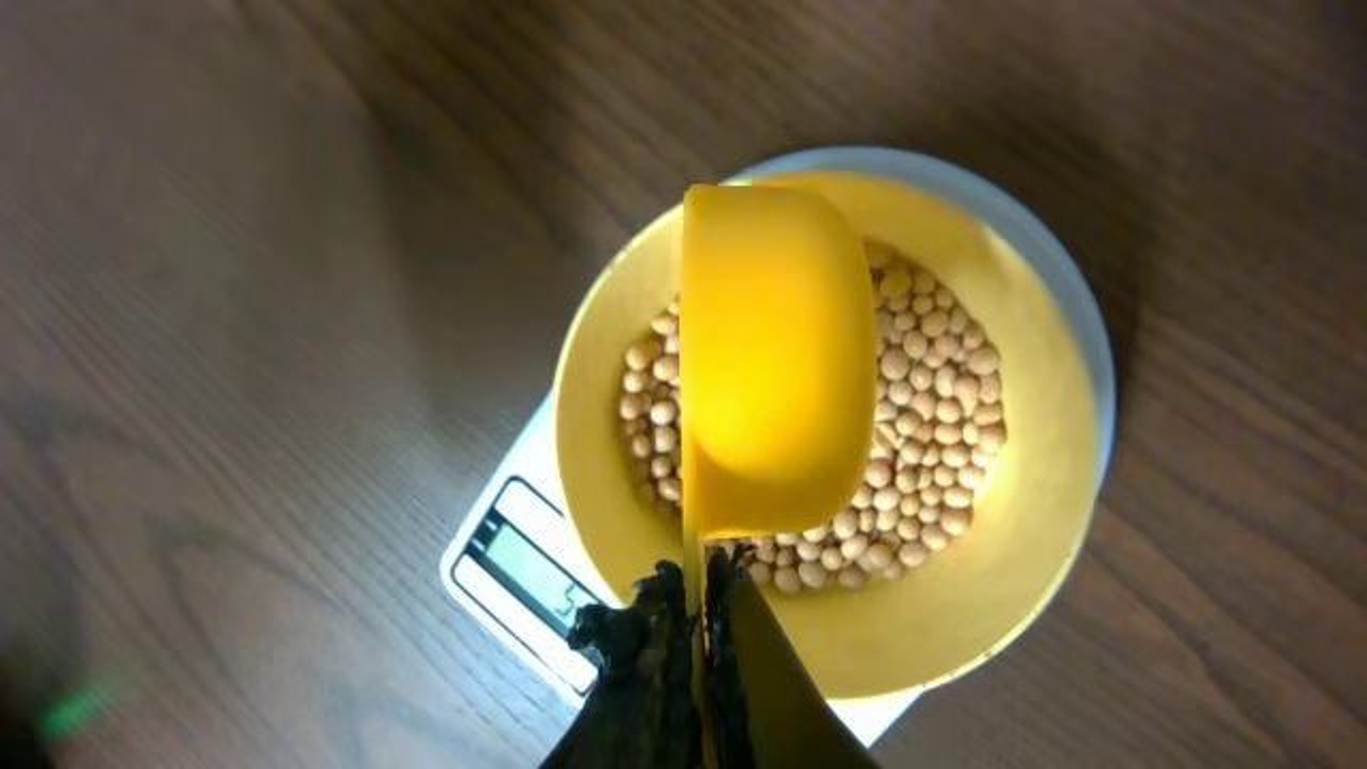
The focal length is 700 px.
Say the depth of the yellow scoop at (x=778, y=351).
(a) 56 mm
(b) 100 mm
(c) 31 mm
b
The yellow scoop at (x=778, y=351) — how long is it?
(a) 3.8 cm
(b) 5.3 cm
b
